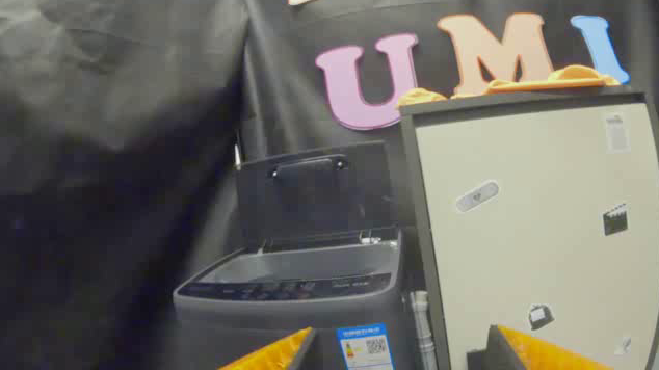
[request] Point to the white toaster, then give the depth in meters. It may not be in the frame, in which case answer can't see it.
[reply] can't see it
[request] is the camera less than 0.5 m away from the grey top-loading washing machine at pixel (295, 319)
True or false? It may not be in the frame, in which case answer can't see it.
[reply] True
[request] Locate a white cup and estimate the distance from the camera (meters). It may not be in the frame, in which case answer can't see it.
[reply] can't see it
